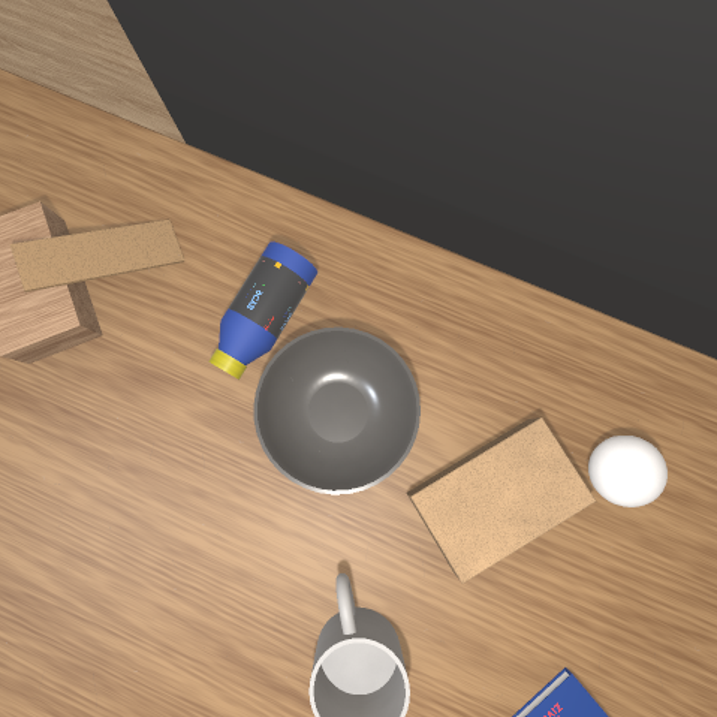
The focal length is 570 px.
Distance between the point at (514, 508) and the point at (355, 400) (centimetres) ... 15.6 cm
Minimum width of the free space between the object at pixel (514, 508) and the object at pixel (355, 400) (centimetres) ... 2.4 cm
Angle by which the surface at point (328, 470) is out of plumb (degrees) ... 43 deg
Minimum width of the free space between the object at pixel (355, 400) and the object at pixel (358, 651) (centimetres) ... 6.0 cm
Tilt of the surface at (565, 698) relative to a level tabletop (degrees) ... 0 deg
